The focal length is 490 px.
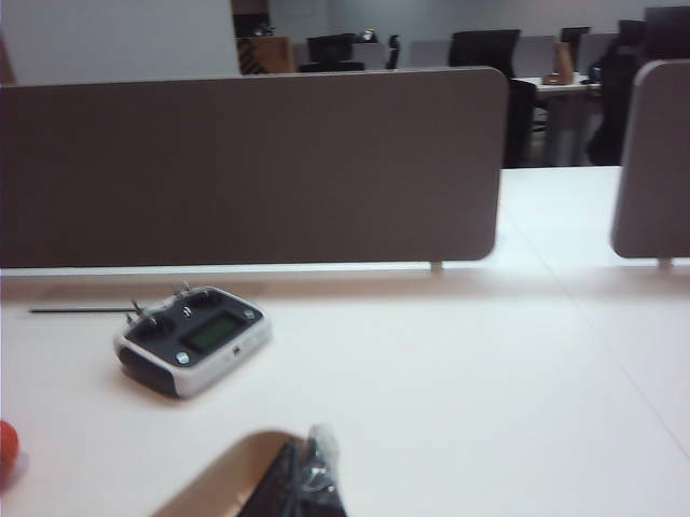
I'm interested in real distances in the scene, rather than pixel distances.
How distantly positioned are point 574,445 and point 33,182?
89.3cm

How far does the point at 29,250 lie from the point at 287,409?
639mm

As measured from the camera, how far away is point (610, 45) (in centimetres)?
332.0

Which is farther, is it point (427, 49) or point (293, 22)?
point (293, 22)

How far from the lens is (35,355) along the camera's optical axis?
0.698 meters

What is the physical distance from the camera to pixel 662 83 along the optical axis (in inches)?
28.29

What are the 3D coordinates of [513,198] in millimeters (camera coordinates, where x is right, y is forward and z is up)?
(418, 1263, 150)

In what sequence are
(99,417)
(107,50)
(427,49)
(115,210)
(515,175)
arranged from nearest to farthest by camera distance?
(99,417), (115,210), (515,175), (107,50), (427,49)

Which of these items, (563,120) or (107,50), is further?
(563,120)

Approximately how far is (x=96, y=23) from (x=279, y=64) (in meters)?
1.889

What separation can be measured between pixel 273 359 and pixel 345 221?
28.8 centimetres

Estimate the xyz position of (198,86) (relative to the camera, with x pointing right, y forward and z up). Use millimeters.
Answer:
(-233, 754, 261)

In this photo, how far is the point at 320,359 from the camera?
662 millimetres

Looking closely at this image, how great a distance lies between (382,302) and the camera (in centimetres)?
79.8

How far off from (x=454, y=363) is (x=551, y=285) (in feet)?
0.938

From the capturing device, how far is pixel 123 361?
62.9 centimetres

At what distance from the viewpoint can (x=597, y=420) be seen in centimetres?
54.1

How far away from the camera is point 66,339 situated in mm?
734

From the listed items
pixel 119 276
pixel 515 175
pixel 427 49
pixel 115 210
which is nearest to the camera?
pixel 115 210

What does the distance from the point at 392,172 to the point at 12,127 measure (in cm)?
61.8

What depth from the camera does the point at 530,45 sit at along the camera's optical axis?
392.3cm

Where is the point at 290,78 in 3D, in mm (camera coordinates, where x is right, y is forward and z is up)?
(-92, 743, 271)

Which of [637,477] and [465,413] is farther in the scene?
[465,413]
